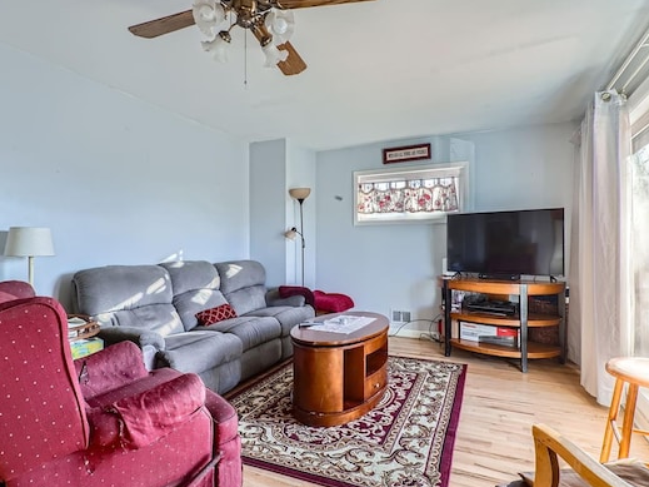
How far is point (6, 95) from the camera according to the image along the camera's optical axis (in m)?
2.27

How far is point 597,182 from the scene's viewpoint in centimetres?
239

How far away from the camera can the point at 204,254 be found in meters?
3.86

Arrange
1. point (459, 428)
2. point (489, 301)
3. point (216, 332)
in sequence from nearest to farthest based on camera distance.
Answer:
point (459, 428) → point (216, 332) → point (489, 301)

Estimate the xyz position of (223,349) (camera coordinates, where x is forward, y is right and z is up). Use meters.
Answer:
(2.53, -0.74, -0.77)

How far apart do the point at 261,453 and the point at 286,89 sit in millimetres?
2594

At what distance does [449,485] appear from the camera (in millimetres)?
1626

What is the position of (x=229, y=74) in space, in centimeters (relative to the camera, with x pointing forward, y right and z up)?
(258, -71, 127)

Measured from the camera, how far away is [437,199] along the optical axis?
410cm

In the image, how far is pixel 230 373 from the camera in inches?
104

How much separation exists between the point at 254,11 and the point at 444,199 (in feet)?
10.3

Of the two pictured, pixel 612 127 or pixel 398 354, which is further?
pixel 398 354

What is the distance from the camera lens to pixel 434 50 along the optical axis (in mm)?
2194

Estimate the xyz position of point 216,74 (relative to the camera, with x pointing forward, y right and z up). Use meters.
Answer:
(2.59, -0.81, 1.27)

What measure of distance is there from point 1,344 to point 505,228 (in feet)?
12.0

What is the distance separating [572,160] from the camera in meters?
3.49

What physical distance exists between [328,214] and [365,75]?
235cm

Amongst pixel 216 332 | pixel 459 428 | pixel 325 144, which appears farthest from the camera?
pixel 325 144

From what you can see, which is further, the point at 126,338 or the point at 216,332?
the point at 216,332

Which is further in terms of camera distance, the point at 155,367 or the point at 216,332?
the point at 216,332

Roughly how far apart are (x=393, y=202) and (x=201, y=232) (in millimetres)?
2329

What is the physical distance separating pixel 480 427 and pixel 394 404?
56 centimetres

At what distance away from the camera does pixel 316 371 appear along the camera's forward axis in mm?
2135
